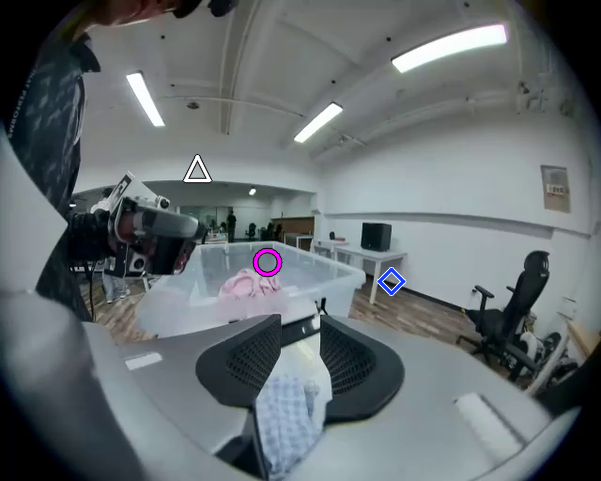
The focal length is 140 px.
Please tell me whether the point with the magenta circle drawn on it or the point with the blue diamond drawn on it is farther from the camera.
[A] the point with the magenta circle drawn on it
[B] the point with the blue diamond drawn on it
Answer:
[B]
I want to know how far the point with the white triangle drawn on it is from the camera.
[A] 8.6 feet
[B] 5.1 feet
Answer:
[A]
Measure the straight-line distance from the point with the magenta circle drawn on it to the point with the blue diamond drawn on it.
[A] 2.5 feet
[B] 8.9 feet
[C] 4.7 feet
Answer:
[B]
